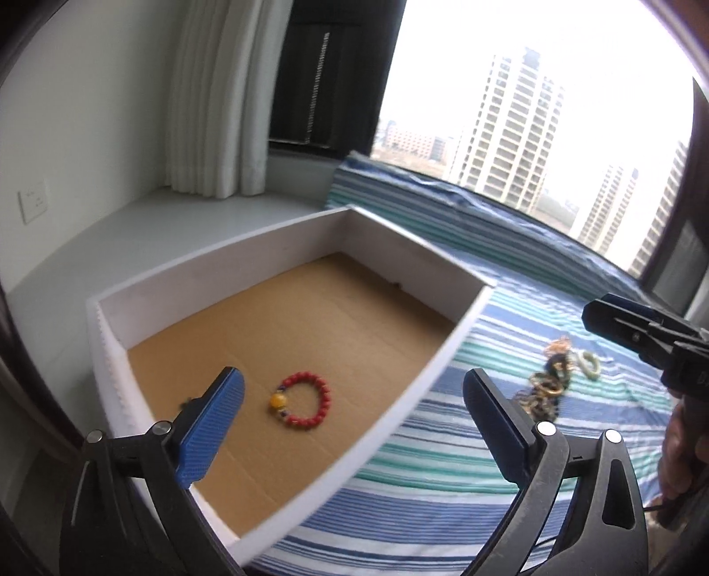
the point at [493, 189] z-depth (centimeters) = 77.5
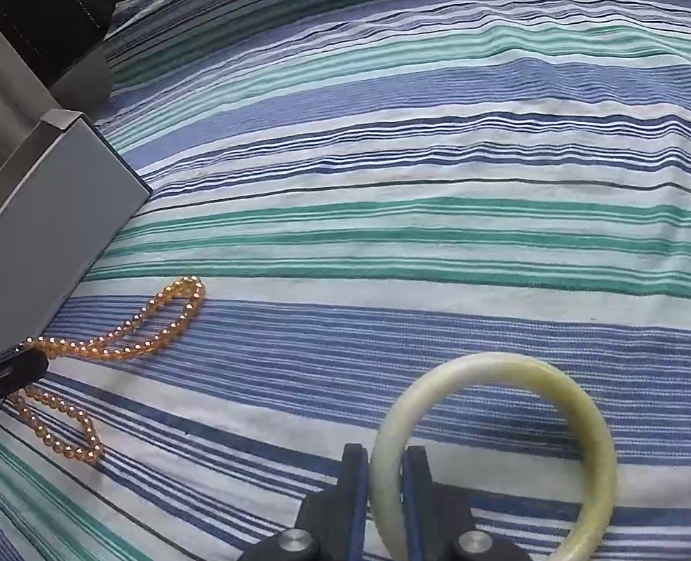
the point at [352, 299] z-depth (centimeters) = 19.6
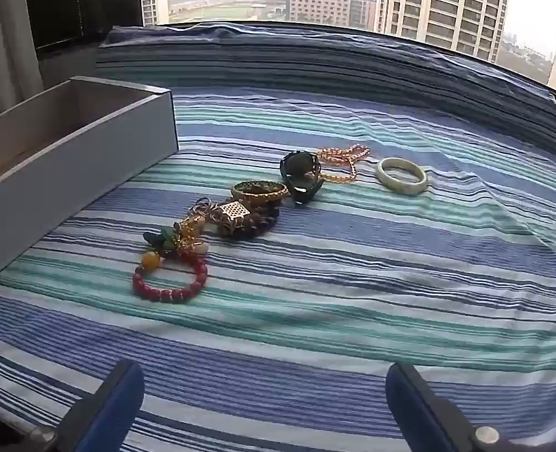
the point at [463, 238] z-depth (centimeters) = 38.3
